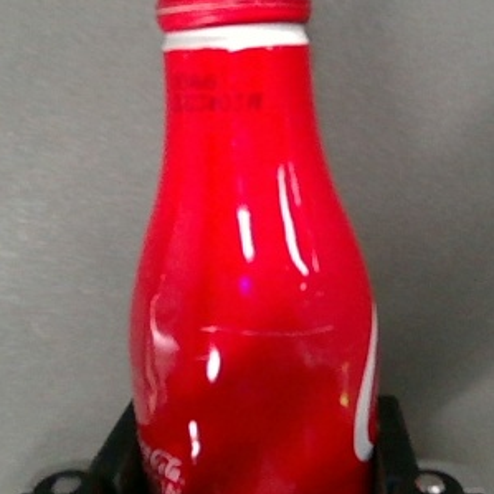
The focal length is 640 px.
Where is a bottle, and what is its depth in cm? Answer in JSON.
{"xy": [253, 319], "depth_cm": 10.5}
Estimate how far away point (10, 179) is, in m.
0.15
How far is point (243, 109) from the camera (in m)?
0.11
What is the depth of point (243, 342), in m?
0.10
